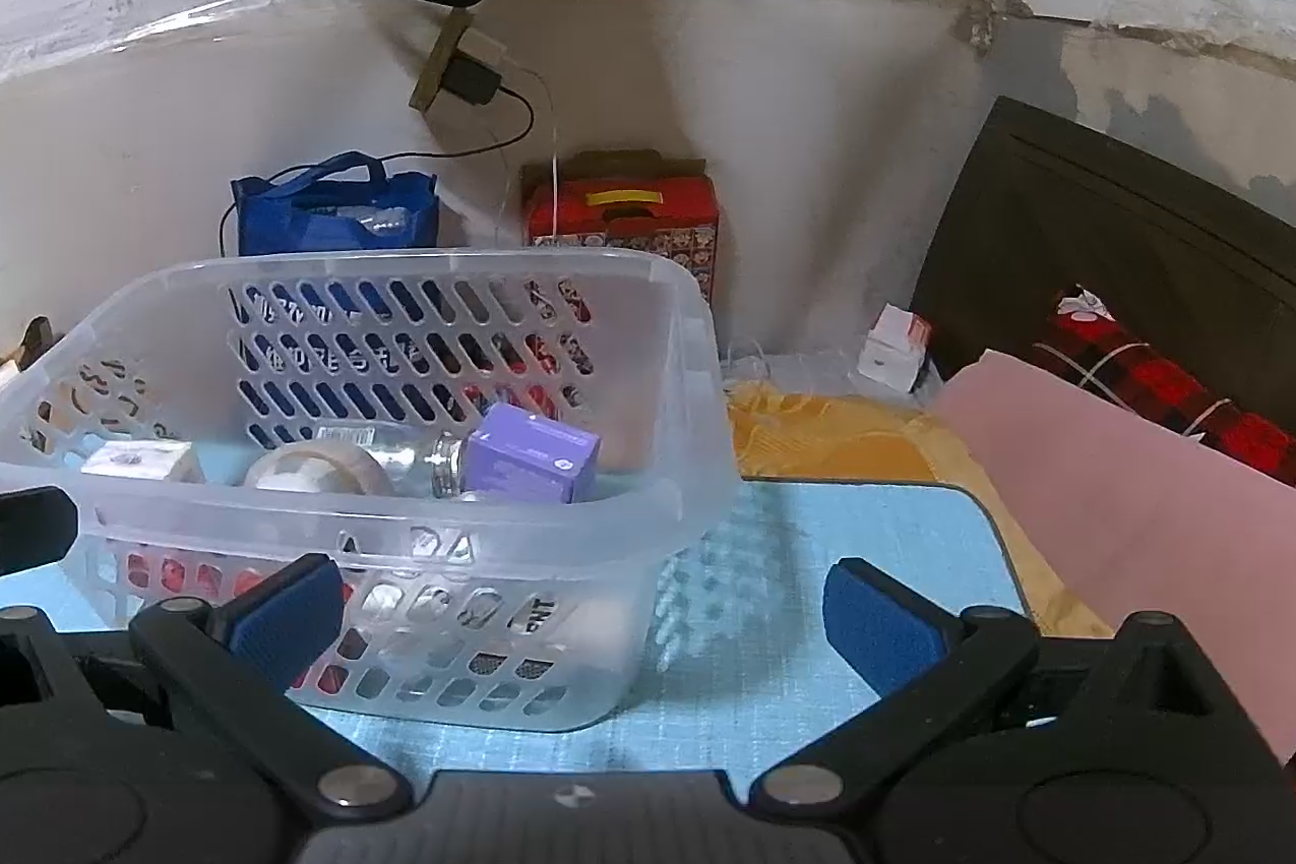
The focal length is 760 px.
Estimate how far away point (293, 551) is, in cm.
19.6
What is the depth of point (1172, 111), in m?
0.723
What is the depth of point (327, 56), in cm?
84.8
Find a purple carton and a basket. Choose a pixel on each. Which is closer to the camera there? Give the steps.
Purple carton: pixel (523, 458), depth: about 33.4 cm
Basket: pixel (484, 615), depth: about 22.3 cm
Depths: 22.3 < 33.4
Answer: basket
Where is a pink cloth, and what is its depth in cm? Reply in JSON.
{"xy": [1145, 518], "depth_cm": 56.7}
